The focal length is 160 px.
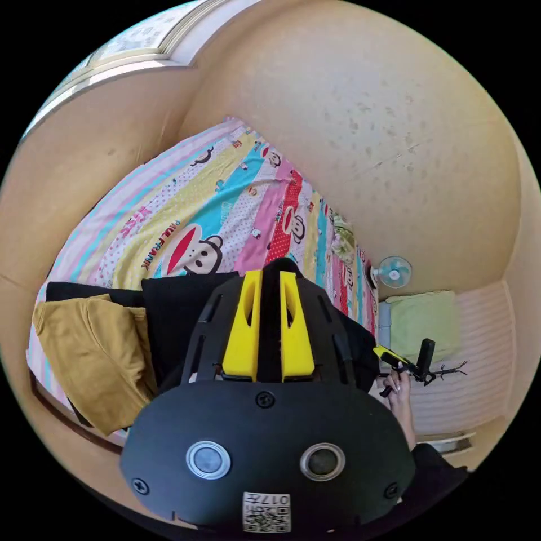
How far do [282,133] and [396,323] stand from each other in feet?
8.73

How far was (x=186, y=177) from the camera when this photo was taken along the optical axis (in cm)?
50.8

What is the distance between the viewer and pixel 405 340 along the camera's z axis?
1.68 metres

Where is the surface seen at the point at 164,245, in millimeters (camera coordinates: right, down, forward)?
(-325, -91, 407)

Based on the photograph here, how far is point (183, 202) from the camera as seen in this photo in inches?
18.83

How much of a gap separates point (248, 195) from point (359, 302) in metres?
1.17

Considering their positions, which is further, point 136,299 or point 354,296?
point 354,296

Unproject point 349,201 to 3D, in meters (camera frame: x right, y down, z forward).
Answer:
(0.660, -0.642, 1.202)

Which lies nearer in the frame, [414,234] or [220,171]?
[220,171]

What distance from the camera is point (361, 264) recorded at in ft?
4.83

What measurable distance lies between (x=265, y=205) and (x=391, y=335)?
7.920 ft

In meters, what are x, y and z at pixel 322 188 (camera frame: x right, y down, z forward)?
(0.408, -0.729, 1.184)

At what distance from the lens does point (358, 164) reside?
3.037 ft

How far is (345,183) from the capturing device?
1088 mm

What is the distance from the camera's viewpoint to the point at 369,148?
0.80m

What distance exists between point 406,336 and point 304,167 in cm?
244.6

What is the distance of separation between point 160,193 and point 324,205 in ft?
3.90

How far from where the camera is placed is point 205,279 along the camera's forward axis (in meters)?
0.43

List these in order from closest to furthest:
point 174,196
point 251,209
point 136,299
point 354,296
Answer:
point 136,299, point 174,196, point 251,209, point 354,296

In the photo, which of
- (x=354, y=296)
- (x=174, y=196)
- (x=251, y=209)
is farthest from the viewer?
(x=354, y=296)

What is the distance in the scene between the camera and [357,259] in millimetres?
1420

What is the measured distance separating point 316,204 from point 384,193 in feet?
2.00

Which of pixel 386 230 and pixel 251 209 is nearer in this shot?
pixel 251 209
